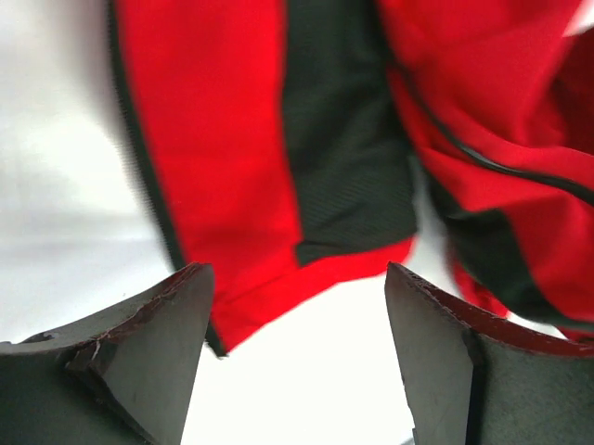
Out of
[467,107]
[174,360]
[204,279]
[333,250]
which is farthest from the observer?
[333,250]

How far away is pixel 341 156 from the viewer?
0.189m

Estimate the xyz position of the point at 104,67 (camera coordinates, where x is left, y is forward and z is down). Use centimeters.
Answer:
(7.5, 14.1, -6.2)

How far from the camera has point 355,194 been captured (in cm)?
20.3

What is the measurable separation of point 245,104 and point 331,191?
0.213 feet

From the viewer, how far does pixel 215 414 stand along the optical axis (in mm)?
199

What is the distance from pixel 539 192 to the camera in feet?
0.610

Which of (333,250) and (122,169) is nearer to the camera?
(122,169)

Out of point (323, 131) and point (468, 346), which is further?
point (323, 131)

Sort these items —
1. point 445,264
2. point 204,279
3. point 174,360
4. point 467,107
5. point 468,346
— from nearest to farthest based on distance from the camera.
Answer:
point 468,346, point 174,360, point 204,279, point 467,107, point 445,264

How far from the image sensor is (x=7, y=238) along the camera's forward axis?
13.3 cm

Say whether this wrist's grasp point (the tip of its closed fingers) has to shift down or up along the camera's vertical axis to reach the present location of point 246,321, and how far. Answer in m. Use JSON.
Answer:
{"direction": "down", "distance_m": 0.033}

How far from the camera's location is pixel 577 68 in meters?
0.297

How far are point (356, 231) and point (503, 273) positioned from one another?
0.329 feet

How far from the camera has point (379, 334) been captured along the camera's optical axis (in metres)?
0.267

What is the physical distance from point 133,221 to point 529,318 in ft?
0.795

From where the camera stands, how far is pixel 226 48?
14.0cm

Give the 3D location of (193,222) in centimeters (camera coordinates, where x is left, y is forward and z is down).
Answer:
(4.8, 16.8, -0.2)

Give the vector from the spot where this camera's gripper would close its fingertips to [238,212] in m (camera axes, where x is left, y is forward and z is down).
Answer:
(0.029, 0.026, -0.025)

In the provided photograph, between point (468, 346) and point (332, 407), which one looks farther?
point (332, 407)

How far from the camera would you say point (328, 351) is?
0.787ft

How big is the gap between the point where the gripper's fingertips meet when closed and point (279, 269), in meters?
0.054

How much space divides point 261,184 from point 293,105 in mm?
40

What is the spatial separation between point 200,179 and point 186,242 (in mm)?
31

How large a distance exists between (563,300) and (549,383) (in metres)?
0.206

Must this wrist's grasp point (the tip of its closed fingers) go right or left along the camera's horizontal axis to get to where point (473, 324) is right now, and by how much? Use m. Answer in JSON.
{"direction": "right", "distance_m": 0.040}

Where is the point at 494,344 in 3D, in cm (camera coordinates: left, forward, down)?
(-3.7, 6.7, 2.2)
